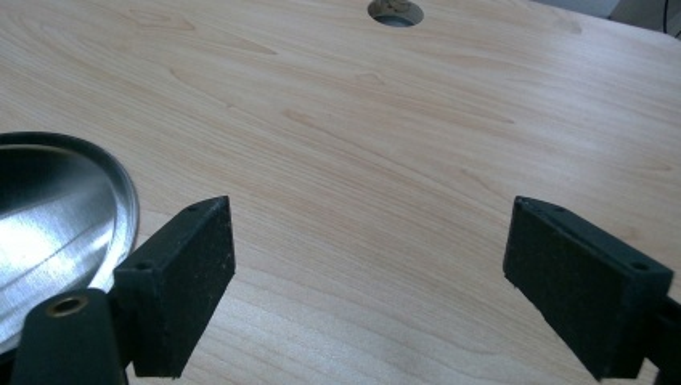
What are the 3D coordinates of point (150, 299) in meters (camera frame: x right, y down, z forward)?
(-0.035, 0.020, 0.063)

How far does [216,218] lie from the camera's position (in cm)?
8.8

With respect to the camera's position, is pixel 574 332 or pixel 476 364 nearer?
pixel 574 332

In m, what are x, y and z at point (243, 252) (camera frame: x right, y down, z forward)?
(-0.047, 0.029, 0.169)

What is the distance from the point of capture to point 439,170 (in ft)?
0.674

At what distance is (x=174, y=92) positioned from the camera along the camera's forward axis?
230 millimetres

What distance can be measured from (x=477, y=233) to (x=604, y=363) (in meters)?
0.117

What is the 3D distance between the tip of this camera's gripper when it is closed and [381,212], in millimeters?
76

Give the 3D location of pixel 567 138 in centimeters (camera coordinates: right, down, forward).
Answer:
(15.0, -3.5, 22.8)

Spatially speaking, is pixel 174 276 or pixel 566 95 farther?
pixel 566 95

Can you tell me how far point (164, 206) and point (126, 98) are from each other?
0.308 ft

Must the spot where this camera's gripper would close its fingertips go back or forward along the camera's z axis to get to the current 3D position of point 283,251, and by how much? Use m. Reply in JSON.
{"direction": "forward", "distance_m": 0.058}

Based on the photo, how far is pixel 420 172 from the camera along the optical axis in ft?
0.669

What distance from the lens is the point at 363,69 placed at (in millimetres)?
256

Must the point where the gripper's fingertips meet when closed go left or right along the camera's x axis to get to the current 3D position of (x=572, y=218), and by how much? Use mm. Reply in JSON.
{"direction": "right", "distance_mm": 47}

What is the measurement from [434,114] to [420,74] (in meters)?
0.043

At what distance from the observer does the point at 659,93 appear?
0.262m

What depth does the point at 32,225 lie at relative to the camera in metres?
0.169

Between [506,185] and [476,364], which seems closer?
[476,364]

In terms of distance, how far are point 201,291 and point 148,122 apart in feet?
0.566

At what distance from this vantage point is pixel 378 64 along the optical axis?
26.1 centimetres

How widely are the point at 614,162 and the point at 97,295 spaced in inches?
10.62

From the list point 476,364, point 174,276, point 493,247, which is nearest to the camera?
point 174,276

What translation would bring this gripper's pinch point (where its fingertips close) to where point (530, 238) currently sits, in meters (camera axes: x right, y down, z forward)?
(0.040, 0.005, -0.023)

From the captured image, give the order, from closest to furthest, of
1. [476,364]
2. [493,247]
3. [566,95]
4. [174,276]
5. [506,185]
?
[174,276] → [476,364] → [493,247] → [506,185] → [566,95]

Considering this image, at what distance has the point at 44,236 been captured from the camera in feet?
0.546
